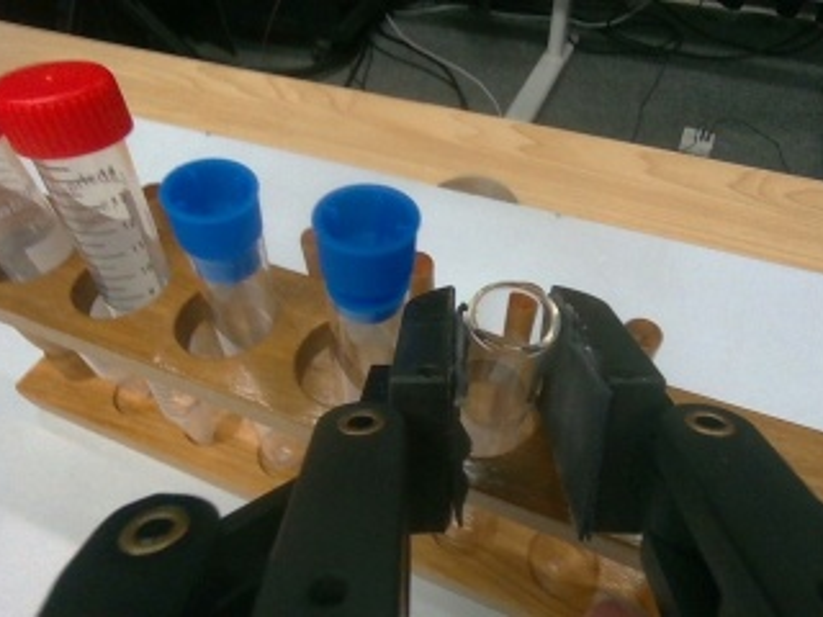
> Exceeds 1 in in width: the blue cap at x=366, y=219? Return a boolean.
False
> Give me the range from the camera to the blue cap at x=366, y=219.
87 mm
